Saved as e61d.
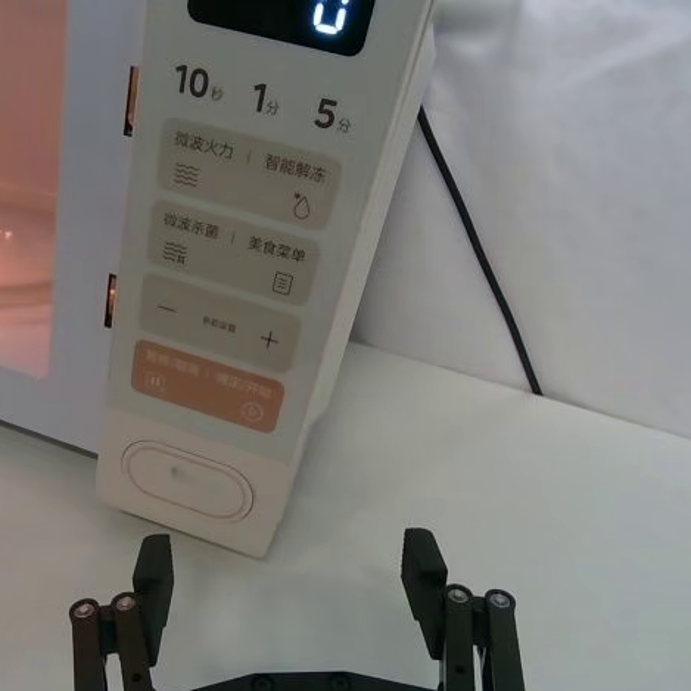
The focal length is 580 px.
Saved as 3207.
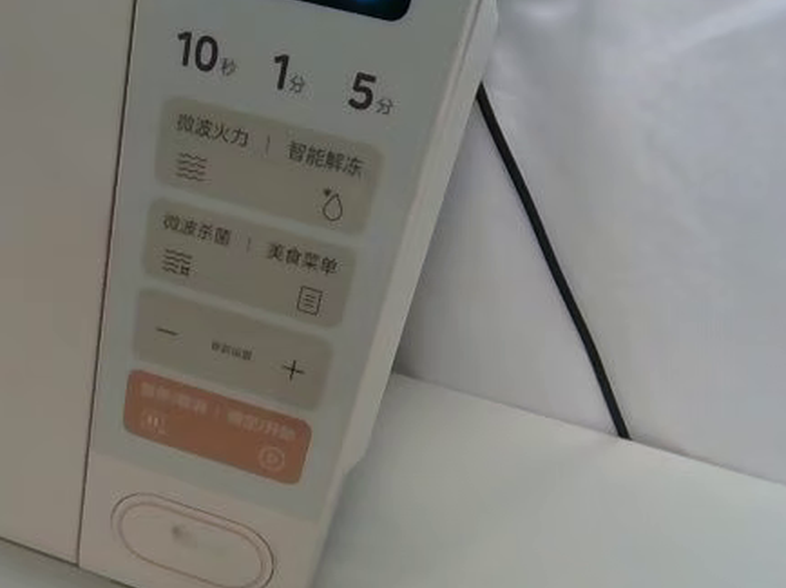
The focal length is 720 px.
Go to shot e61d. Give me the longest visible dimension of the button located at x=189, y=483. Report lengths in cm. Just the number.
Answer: 5.8
